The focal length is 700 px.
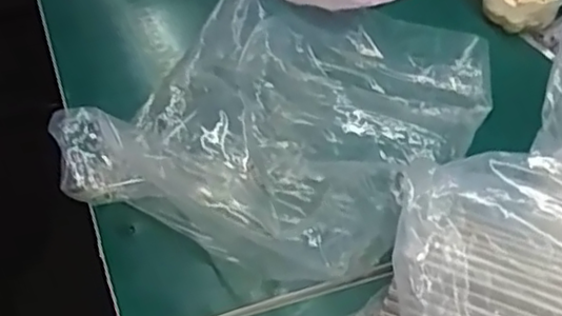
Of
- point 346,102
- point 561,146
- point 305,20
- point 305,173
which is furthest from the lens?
point 305,20

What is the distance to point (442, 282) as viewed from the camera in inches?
15.62

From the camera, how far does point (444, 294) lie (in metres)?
0.396

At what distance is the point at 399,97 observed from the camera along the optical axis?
2.069ft

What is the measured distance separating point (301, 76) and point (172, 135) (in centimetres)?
14.6

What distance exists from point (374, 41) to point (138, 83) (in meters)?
0.234

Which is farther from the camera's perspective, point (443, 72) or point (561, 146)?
point (443, 72)

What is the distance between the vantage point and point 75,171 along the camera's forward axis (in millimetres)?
511

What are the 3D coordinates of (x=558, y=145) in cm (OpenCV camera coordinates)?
(19.4, -0.8, 48.0)

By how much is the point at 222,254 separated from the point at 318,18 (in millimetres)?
301

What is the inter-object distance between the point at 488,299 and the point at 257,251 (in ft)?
0.576

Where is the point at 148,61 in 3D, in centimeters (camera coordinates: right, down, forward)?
(-12.5, -9.1, 67.8)

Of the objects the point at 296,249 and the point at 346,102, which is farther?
the point at 346,102

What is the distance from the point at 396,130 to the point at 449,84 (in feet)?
0.258

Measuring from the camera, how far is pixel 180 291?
492mm

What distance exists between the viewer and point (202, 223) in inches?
20.51

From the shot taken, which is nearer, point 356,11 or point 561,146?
point 561,146

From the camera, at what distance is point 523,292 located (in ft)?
1.272

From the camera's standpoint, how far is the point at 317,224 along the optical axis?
51.4cm

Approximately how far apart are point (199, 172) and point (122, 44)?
20.7 centimetres

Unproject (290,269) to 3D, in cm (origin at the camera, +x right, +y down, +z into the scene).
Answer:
(0.7, 7.8, 48.7)

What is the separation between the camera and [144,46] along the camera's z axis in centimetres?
69.5

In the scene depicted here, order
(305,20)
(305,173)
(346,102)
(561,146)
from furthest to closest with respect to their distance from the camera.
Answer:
(305,20), (346,102), (305,173), (561,146)
